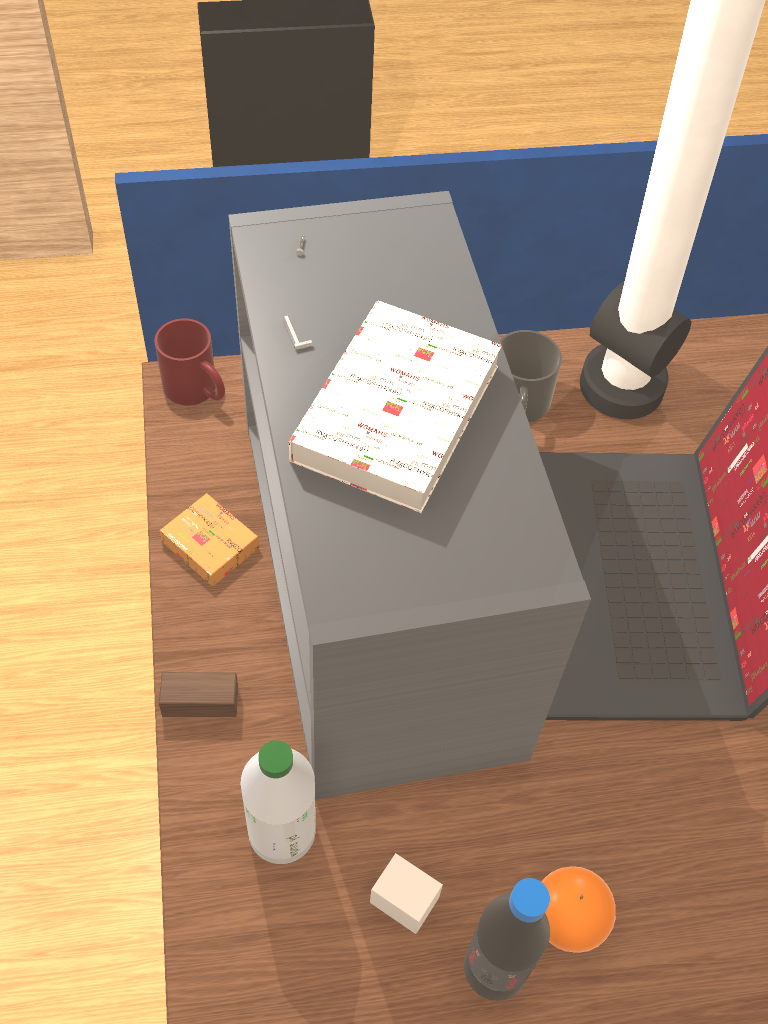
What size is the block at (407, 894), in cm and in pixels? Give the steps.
Physical size ≈ 5.6 cm
Edges: (380, 876), (430, 910)
Size in pixels = sqrt((430 - 380)^2 + (910 - 876)^2) = 60 px
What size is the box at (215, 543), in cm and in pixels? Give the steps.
Physical size ≈ 9.1 cm
Edges: (181, 513), (238, 564)
Size in pixels = sqrt((238 - 181)^2 + (564 - 513)^2) = 76 px
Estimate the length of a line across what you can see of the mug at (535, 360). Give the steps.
Physical size ≈ 9.7 cm
Edges: (525, 330), (550, 404)
Size in pixels = sqrt((550 - 525)^2 + (404 - 330)^2) = 78 px
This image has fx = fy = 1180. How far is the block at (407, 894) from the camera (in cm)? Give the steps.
Depth = focal length * physical size / size in pixels = 1180 * 5.6 / 60 = 110.1 cm
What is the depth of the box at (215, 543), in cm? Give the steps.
Depth = focal length * physical size / size in pixels = 1180 * 9.1 / 76 = 141.3 cm
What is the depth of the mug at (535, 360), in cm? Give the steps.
Depth = focal length * physical size / size in pixels = 1180 * 9.7 / 78 = 146.7 cm
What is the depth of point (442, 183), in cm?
157.2
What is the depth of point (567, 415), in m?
1.500
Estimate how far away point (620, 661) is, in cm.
129.3
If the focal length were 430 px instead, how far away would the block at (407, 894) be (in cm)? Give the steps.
Depth = focal length * physical size / size in pixels = 430 * 5.6 / 60 = 40.1 cm
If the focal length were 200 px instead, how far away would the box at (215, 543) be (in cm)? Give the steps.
Depth = focal length * physical size / size in pixels = 200 * 9.1 / 76 = 23.9 cm
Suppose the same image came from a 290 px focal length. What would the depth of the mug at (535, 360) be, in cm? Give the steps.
Depth = focal length * physical size / size in pixels = 290 * 9.7 / 78 = 36.1 cm
